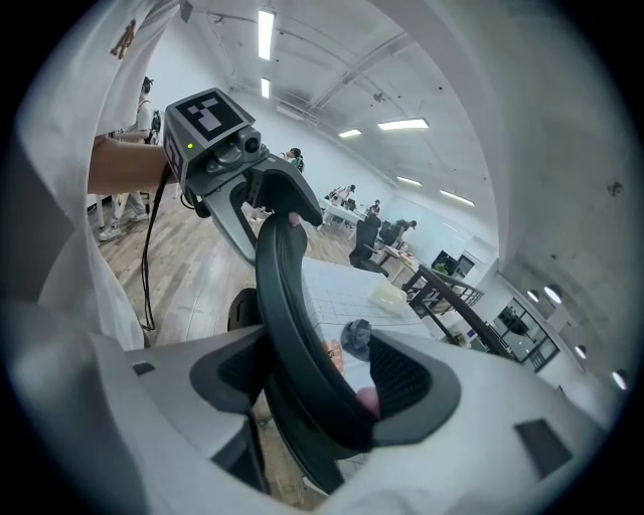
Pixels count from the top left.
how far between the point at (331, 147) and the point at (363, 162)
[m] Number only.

1.34

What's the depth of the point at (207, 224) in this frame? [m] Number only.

1.88

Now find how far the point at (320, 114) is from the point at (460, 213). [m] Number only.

5.74

